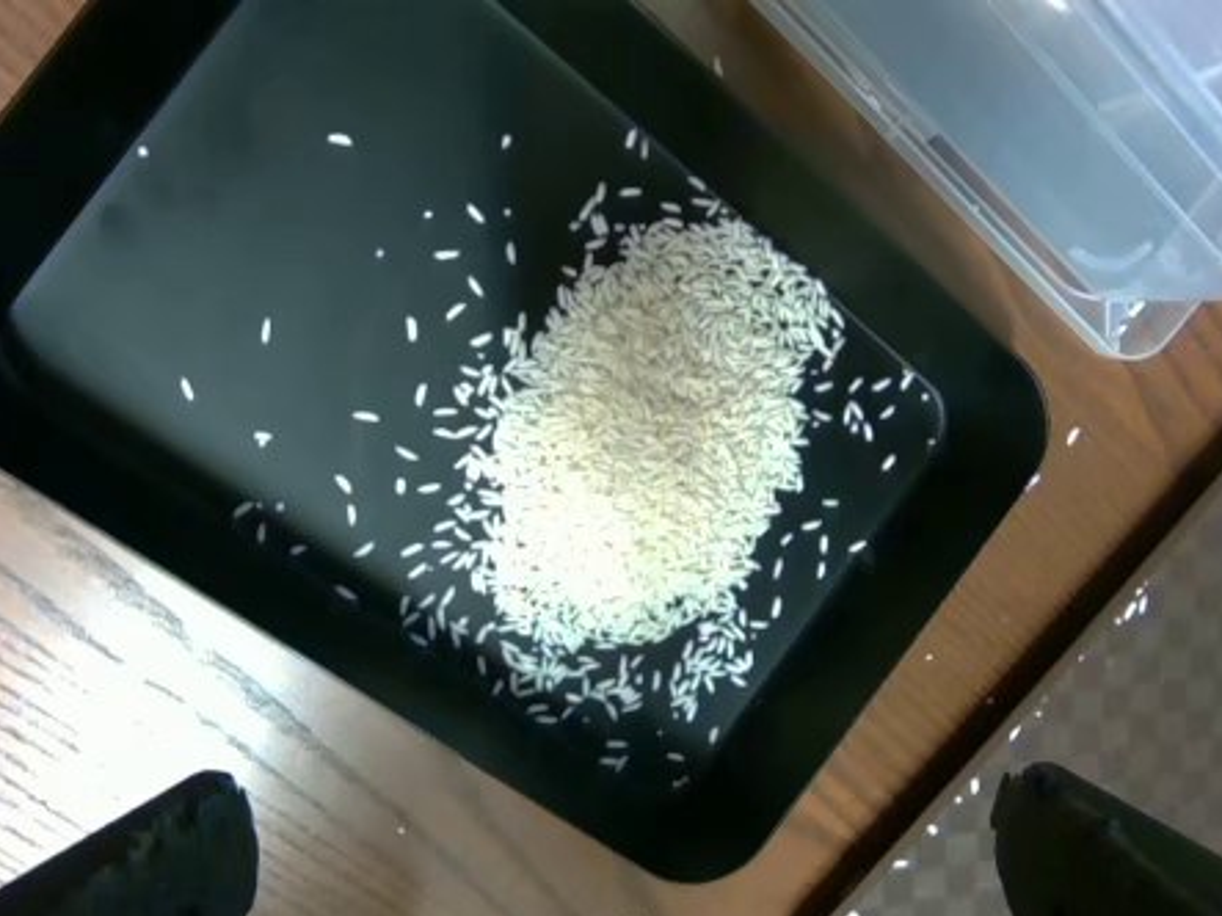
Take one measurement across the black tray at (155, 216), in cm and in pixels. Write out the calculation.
True span ≈ 27.7 cm
Edge pixels: (42, 66), (924, 617)
Apparent span = sqrt((924 - 42)^2 + (617 - 66)^2) = 1040 px
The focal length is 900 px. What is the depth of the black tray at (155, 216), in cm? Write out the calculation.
Depth = focal length * true span / apparent span = 900 * 27.7 / 1040 = 24.0 cm
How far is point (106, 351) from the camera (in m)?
0.246
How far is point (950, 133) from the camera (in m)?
0.282
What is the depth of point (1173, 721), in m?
0.338
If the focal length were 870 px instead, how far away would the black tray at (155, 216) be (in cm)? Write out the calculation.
Depth = focal length * true span / apparent span = 870 * 27.7 / 1040 = 23.2 cm
